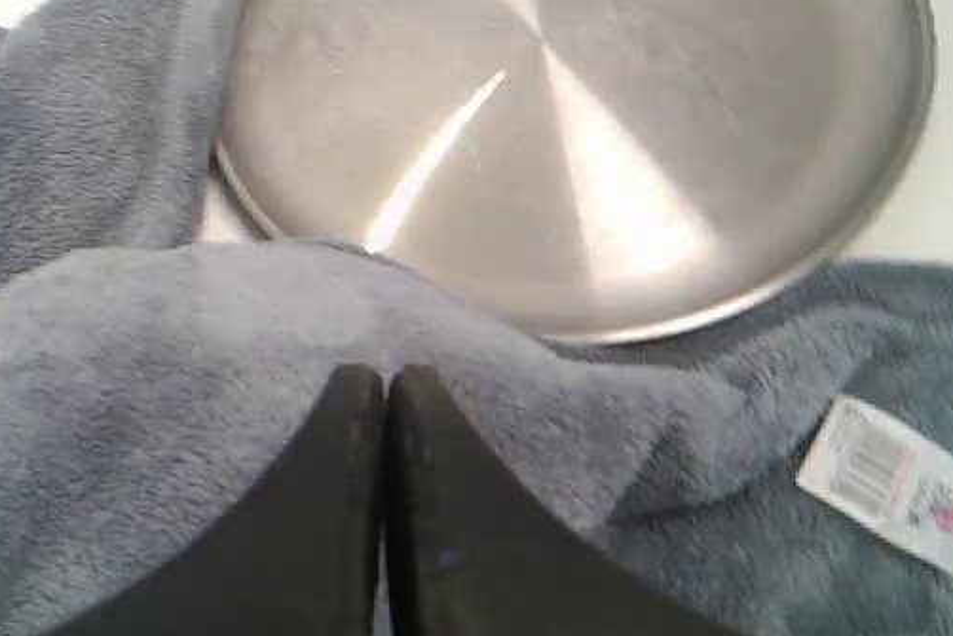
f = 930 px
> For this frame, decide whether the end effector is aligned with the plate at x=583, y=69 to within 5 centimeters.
No.
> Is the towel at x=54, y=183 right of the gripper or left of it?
left
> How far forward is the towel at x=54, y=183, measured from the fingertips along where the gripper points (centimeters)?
20.5
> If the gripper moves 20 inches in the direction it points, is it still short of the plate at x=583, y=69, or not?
No.
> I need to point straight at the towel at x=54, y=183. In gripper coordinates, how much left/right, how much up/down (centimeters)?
10.8 left, 2.6 down
